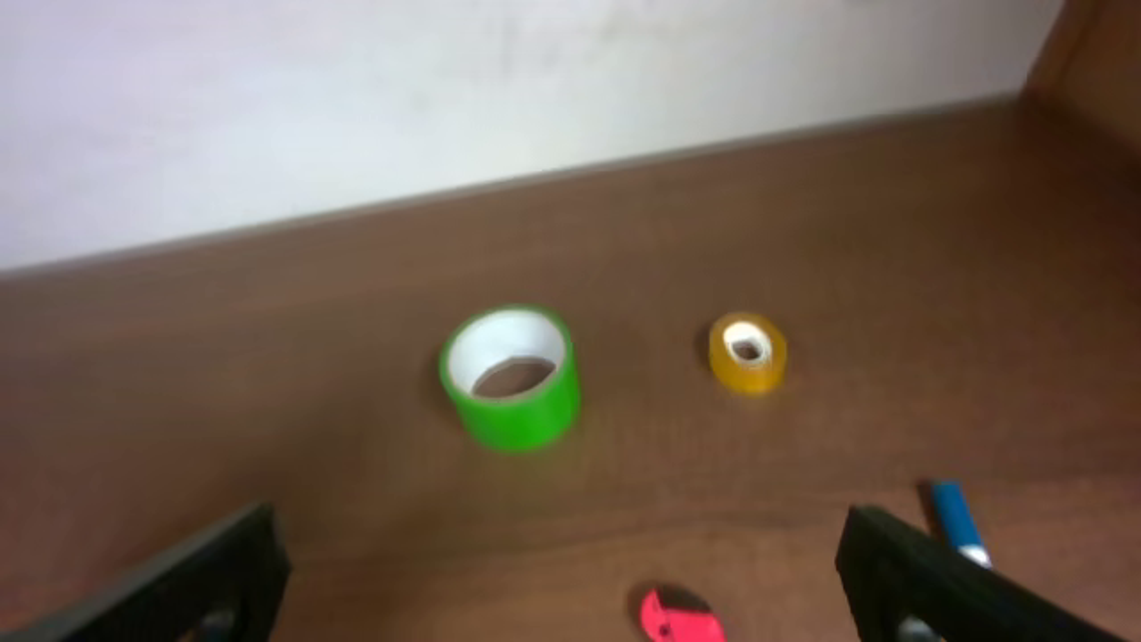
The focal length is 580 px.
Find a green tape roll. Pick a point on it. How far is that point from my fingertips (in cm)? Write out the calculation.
Where the fingertips would meet: pixel (564, 531), depth ≈ 9.5 cm
Green tape roll: pixel (517, 421), depth ≈ 36.9 cm
Forward = object depth − fingertip depth = 36.9 − 9.5 = 27.4 cm
Right of the fingertips ≈ -3.0 cm
Down from the fingertips ≈ 3.0 cm
Distance = √(forward² + right² + down²) = √(27.4² + (-3.0)² + 3.0²) = 27.7 cm
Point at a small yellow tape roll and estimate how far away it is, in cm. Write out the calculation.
Pixel: (746, 339)
Edge pixels: (747, 314), (747, 393)
Apparent span = 393 − 314 = 79 px
Real span ≈ 5.8 cm
Depth = focal length × real span / apparent span = 580 × 5.8 / 79 = 42.6 cm
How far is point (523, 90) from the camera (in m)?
0.574
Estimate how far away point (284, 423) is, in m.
0.436
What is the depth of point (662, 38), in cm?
55.5
